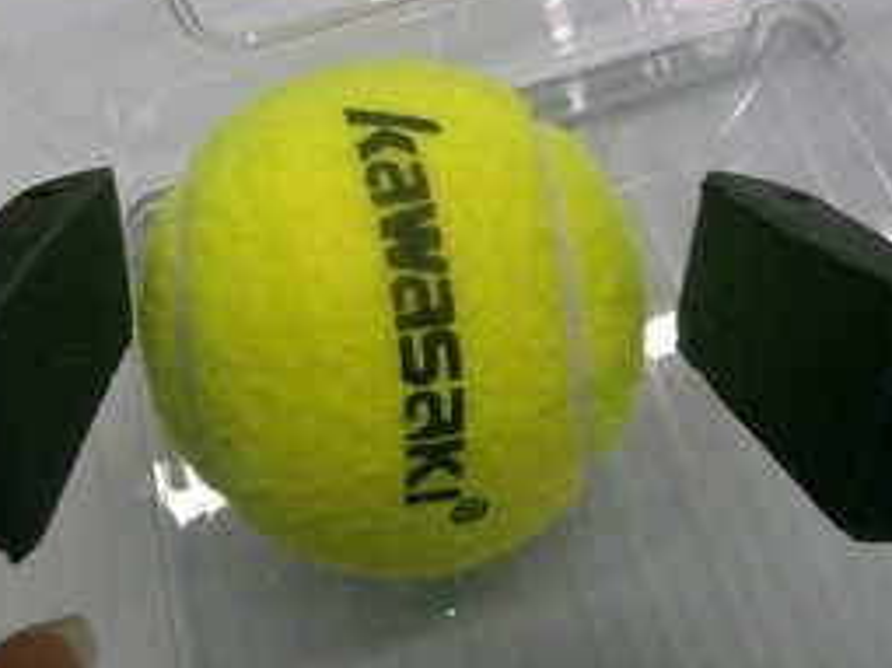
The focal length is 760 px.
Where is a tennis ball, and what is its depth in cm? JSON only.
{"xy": [397, 292], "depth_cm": 6.4}
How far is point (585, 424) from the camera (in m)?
0.074
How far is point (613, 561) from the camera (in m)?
0.117
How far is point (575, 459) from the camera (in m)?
0.075
